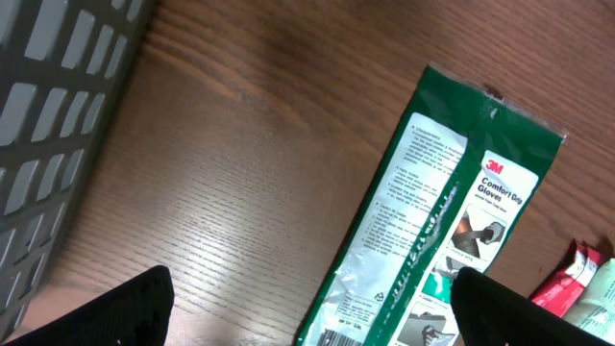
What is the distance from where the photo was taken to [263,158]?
0.814 feet

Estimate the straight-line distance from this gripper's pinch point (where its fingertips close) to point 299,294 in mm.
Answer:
186

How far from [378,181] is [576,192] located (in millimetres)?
193

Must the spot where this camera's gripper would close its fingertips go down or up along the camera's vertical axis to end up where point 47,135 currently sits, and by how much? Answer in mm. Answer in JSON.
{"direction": "up", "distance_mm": 52}

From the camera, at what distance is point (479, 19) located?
253 millimetres

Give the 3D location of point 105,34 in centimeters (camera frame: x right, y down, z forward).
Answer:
(-10.9, -7.4, 16.4)

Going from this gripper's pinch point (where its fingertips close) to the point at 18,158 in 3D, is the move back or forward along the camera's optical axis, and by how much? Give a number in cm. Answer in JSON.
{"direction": "forward", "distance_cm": 3.6}

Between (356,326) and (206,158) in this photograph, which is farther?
(356,326)

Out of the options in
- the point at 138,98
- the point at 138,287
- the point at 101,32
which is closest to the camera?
the point at 138,287

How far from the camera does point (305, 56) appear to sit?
241mm

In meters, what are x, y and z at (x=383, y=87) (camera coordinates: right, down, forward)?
(0.060, -0.069, 0.251)

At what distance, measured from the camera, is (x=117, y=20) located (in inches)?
6.77

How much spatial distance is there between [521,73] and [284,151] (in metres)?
0.211

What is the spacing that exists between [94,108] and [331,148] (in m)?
0.162

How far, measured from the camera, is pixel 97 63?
16.7 cm

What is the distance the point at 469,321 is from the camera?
82mm

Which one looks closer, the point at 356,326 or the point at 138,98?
the point at 138,98

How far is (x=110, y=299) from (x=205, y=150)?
181 millimetres

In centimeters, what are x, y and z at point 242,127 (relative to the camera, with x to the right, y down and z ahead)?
(-5.2, -3.6, 24.3)

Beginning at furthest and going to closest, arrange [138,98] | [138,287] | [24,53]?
[138,98]
[24,53]
[138,287]

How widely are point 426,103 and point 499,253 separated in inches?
6.03

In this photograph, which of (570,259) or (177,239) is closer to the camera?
(177,239)

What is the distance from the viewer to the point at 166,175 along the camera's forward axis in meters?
0.242

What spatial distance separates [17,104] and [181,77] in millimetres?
125

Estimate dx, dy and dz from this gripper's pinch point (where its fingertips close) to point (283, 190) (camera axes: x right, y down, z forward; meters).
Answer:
(-0.020, -0.020, 0.158)

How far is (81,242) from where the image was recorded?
0.241 meters

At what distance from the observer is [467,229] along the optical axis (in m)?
0.262
